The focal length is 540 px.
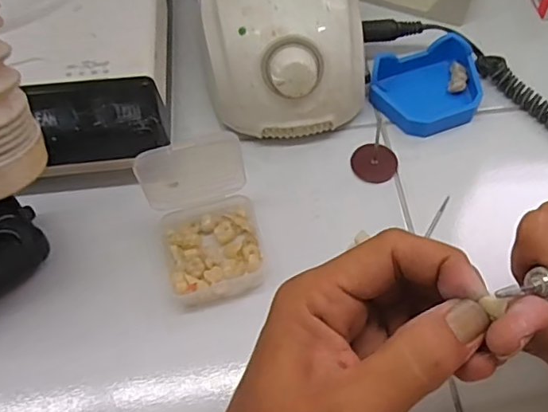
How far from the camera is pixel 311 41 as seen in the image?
32.6 centimetres

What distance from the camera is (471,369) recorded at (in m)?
0.203

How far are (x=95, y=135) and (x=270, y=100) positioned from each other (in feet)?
0.337

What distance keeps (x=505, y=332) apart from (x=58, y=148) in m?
0.251

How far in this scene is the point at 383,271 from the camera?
0.219 meters

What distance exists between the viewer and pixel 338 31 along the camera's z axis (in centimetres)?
33.0

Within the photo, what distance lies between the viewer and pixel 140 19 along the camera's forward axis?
0.338m

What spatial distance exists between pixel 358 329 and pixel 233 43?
191 mm

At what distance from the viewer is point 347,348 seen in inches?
8.69

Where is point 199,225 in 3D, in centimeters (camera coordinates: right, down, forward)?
(-4.3, 1.1, 33.4)

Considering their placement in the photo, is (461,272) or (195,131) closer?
(461,272)

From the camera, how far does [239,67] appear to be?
332 millimetres

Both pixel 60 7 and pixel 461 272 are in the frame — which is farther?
pixel 60 7

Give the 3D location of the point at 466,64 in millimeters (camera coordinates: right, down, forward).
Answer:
(142, -104, 379)

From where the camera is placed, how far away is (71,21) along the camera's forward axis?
339 mm

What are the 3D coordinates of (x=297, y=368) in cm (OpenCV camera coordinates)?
(1.0, 6.1, 20.7)

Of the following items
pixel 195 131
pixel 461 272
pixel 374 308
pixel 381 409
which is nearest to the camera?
pixel 381 409

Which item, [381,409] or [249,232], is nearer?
[381,409]

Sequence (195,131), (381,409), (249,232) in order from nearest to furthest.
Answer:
(381,409) < (249,232) < (195,131)

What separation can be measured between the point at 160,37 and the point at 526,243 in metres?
0.250

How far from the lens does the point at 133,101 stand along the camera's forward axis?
0.316m

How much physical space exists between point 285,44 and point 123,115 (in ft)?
0.333

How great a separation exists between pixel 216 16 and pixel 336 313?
0.207 meters
